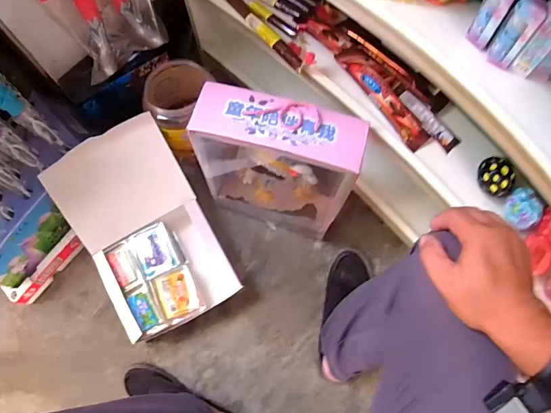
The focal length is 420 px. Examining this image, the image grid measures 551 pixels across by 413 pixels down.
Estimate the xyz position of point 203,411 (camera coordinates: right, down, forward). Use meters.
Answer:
(-0.126, 0.372, 0.683)

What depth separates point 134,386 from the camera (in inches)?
30.26

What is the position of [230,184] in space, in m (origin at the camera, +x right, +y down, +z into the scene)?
(-0.090, -0.046, 0.846)

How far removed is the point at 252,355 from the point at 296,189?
35.3 cm

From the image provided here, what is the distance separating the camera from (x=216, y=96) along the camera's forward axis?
59.7cm

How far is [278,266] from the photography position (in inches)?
34.61

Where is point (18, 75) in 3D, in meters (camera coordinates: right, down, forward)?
(-0.531, -0.293, 0.730)

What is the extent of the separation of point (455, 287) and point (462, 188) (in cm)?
30.4

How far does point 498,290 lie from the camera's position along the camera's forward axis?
1.025ft

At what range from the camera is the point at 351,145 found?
582 millimetres

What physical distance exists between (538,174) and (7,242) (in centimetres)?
89.1

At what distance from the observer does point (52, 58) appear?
760 mm

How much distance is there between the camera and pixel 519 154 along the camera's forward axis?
15.58 inches

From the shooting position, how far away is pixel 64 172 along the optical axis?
73.0 cm

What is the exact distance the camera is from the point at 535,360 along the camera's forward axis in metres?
0.28

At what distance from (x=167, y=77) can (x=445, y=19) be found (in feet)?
1.94
